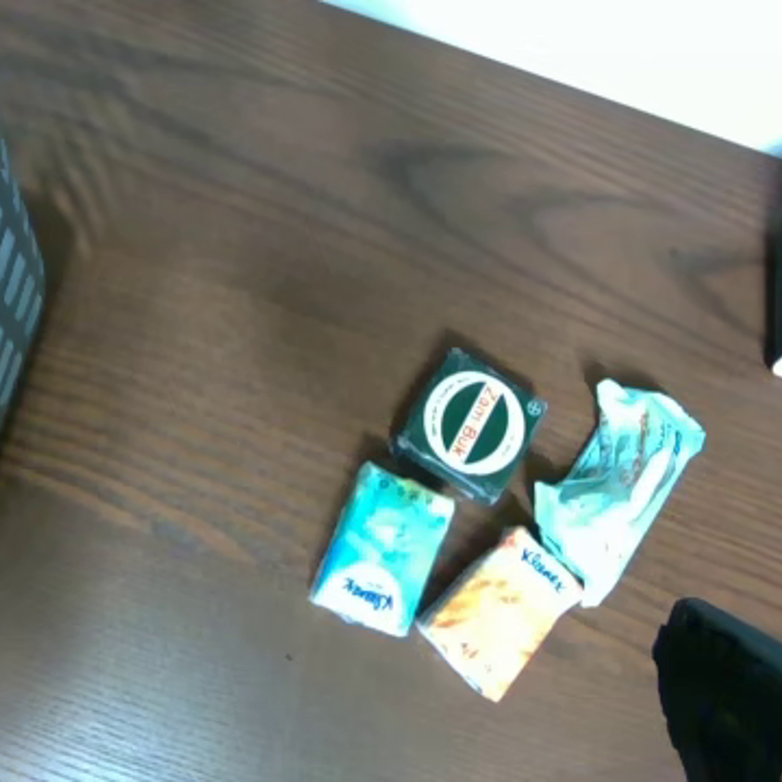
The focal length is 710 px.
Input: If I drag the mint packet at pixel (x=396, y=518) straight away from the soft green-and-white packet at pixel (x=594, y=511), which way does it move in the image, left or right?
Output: left
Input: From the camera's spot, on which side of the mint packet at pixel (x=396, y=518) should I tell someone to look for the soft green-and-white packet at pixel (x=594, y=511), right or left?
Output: right
